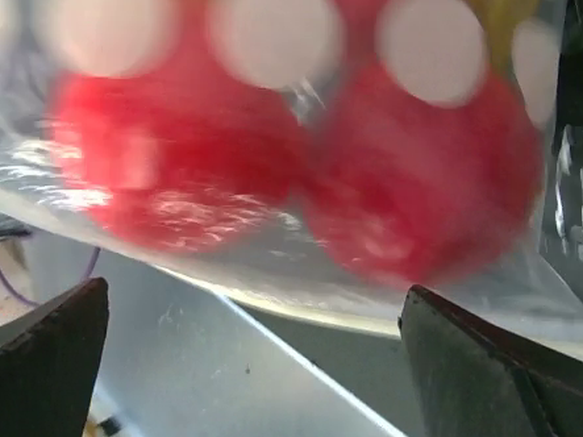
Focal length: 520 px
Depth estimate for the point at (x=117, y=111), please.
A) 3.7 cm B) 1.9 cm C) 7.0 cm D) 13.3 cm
D

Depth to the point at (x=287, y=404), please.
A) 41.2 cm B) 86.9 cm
A

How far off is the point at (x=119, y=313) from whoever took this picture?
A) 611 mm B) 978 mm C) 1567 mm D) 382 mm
A

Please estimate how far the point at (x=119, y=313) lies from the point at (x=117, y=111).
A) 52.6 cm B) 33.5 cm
A

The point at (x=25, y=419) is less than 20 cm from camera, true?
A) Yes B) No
A

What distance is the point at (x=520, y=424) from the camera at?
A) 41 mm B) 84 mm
B

